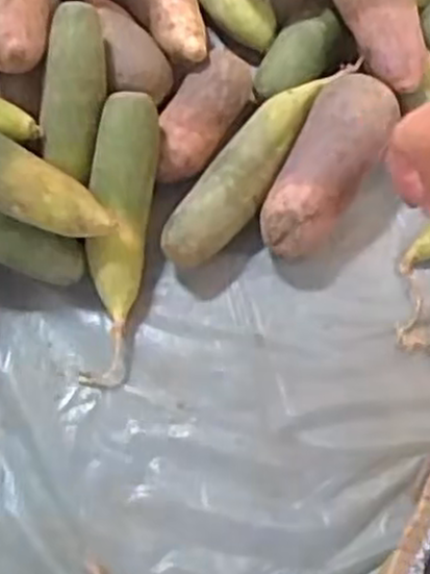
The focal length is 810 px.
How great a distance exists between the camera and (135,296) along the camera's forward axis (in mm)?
659

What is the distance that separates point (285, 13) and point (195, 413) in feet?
1.323

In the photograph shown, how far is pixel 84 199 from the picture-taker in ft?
2.061

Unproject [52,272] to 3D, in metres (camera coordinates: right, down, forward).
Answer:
(-0.131, -0.012, 0.660)

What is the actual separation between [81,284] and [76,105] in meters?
0.148

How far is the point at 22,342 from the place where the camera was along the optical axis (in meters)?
0.671

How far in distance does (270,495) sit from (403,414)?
0.399 ft

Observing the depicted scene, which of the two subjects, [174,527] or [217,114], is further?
[217,114]

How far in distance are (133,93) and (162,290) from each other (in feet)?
0.546

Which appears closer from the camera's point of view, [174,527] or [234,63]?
[174,527]

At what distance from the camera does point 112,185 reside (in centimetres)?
65.9

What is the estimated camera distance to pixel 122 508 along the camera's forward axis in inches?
24.38

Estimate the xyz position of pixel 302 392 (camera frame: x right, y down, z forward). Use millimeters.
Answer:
(69, 82, 649)

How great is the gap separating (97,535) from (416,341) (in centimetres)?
29.1

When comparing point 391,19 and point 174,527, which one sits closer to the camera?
point 174,527

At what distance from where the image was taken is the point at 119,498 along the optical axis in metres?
0.622

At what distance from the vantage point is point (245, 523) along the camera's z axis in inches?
24.14

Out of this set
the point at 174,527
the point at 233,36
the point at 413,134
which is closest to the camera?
the point at 413,134

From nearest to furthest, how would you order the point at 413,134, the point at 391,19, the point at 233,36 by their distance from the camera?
the point at 413,134, the point at 391,19, the point at 233,36

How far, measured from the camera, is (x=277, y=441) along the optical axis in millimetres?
632

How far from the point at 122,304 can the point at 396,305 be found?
0.232 metres

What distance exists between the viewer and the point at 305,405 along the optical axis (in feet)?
2.114

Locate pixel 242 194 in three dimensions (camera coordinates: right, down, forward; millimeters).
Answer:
(23, -78, 678)
